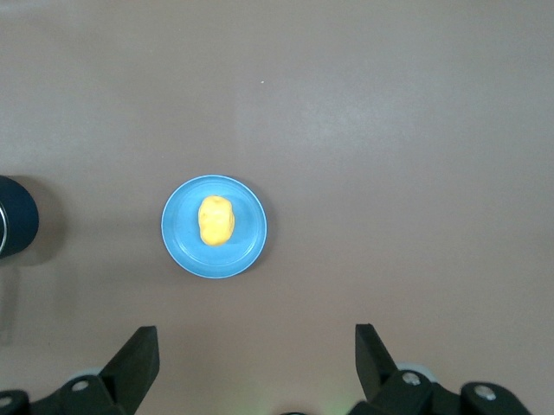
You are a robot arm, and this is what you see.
### Give me the range from the camera to the potato at x=216, y=220.
~59.1 cm.

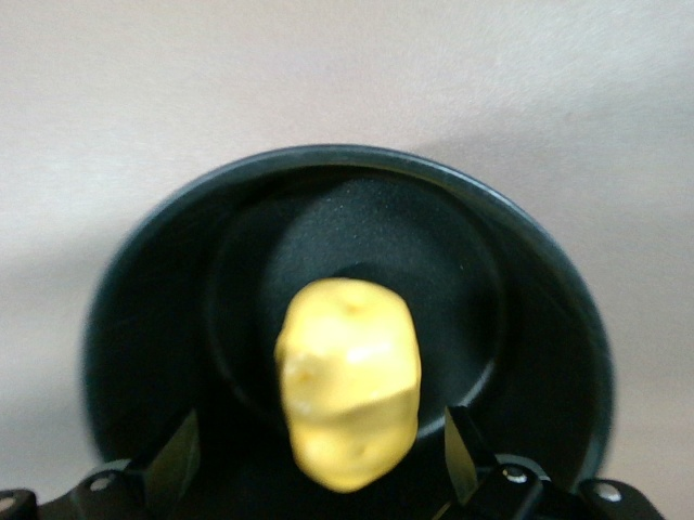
### Give me the range from the camera to the spot at pixel x=460, y=453.
~12.6 cm.

